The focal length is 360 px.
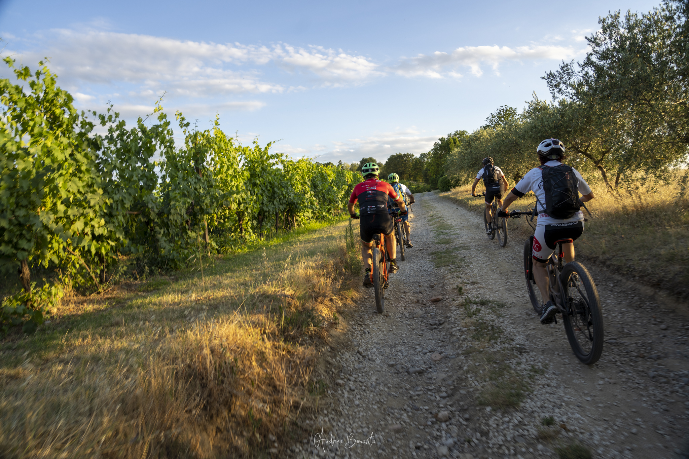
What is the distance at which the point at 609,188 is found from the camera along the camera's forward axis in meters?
11.2

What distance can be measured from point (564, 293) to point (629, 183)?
705 centimetres

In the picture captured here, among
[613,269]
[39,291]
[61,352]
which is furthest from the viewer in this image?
[613,269]

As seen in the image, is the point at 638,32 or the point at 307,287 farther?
the point at 638,32

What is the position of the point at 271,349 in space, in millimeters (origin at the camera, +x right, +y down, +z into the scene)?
(-721, 1192, 3584)

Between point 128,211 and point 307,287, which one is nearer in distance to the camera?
point 307,287

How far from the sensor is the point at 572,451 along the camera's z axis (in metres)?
2.33

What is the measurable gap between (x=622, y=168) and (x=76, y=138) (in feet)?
36.9

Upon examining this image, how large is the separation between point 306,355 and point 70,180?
4.32 m

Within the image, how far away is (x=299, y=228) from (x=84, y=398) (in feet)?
42.9

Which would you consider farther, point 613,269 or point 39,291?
point 613,269

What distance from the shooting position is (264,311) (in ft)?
15.1

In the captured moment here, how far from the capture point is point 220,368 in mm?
3025

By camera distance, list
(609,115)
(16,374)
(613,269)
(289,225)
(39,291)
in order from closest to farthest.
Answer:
(16,374), (39,291), (613,269), (609,115), (289,225)

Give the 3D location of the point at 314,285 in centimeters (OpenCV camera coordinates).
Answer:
(-47, 86, 561)

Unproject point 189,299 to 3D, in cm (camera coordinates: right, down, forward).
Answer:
(-229, 104, 536)

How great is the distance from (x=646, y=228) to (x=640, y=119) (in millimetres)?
3198

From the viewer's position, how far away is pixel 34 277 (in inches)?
248

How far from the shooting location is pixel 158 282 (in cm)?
679

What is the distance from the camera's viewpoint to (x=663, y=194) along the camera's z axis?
7.68 metres

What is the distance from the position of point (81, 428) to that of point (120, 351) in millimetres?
1437

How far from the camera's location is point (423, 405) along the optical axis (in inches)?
127

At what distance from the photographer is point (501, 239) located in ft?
29.7
